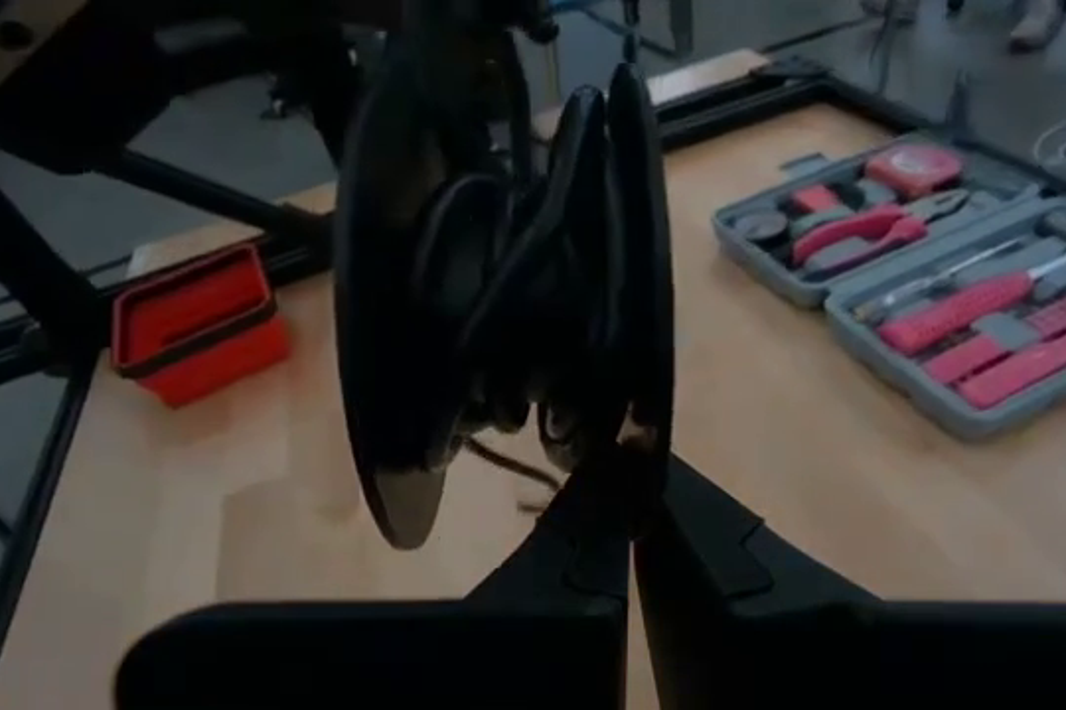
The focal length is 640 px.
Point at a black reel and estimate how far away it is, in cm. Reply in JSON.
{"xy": [500, 265], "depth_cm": 10.1}
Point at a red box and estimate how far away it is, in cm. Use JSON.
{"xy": [202, 354], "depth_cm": 45.7}
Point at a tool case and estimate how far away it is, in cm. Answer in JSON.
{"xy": [1001, 312], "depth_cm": 38.0}
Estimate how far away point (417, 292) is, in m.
0.101
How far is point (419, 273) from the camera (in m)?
0.102
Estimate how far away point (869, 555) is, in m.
0.305
